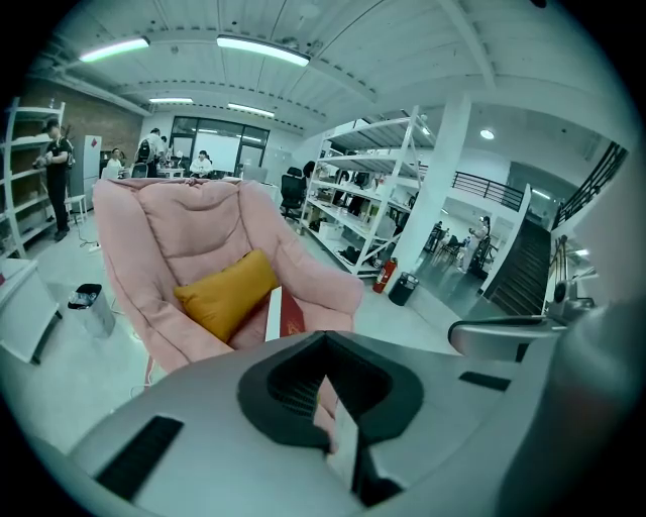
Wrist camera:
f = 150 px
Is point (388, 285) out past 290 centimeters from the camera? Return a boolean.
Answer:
False
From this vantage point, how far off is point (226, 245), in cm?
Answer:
It's 49.8 centimeters away.
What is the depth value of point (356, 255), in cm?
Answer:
Roughly 179.4 centimeters.
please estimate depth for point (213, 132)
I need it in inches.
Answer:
Approximately 128.0 inches.
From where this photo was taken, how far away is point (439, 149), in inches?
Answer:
It's 46.7 inches away.
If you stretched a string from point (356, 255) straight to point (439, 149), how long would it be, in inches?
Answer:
About 60.6 inches.
